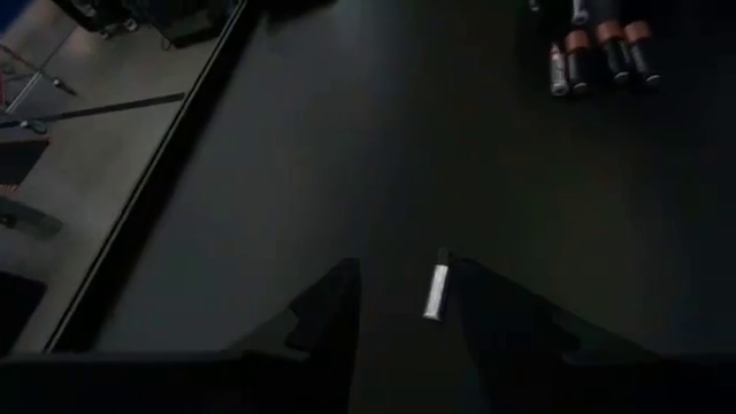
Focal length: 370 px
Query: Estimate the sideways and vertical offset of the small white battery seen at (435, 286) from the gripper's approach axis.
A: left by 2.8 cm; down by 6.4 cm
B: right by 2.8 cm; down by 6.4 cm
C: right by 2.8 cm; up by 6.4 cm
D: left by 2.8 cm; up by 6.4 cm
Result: B
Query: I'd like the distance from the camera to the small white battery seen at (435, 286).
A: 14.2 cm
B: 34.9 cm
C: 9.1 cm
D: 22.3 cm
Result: D
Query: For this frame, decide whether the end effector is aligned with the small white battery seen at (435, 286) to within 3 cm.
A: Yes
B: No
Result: B
